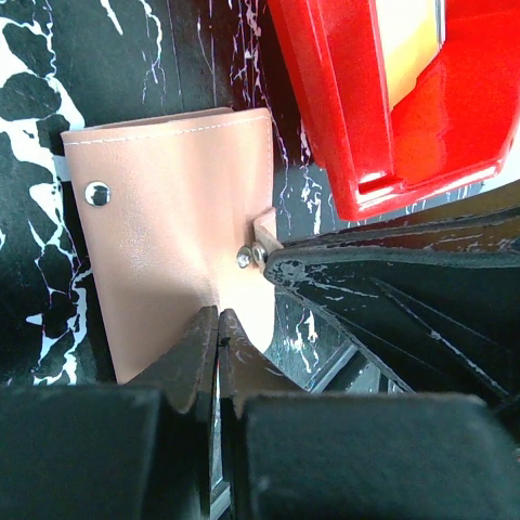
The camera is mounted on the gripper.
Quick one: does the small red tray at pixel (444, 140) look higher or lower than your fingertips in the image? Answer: In the image, the small red tray at pixel (444, 140) appears higher than the fingertips.
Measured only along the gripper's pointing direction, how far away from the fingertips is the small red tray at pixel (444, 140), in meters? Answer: Looks like 0.084 m.
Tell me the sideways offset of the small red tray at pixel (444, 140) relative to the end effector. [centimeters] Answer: Probably 10.2 cm to the right.
